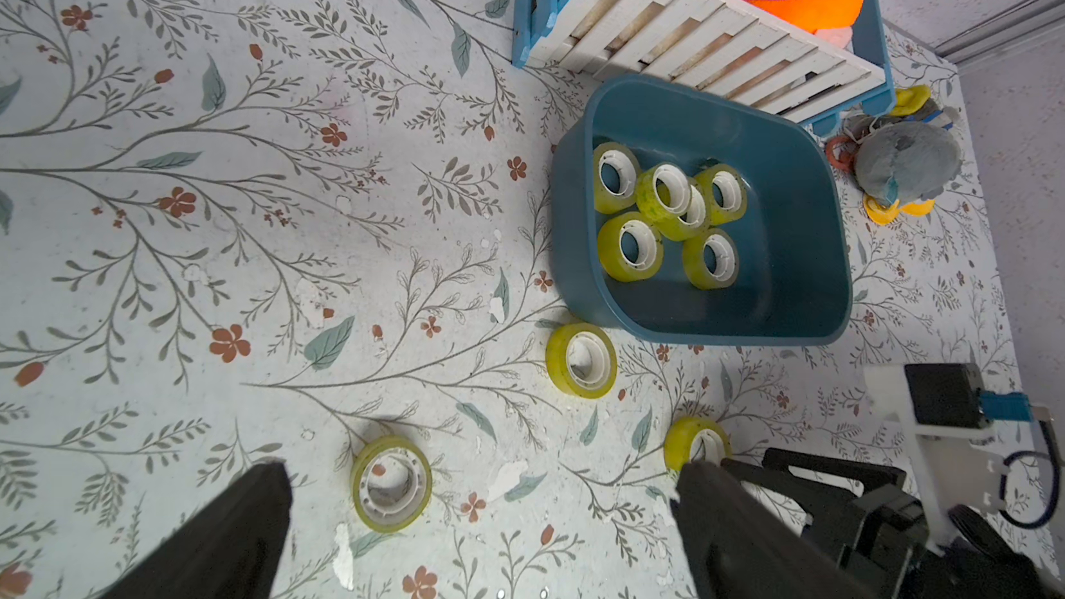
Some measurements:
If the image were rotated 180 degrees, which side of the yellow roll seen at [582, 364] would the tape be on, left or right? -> right
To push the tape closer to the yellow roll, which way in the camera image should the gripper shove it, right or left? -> right
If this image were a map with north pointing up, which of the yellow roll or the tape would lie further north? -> the yellow roll
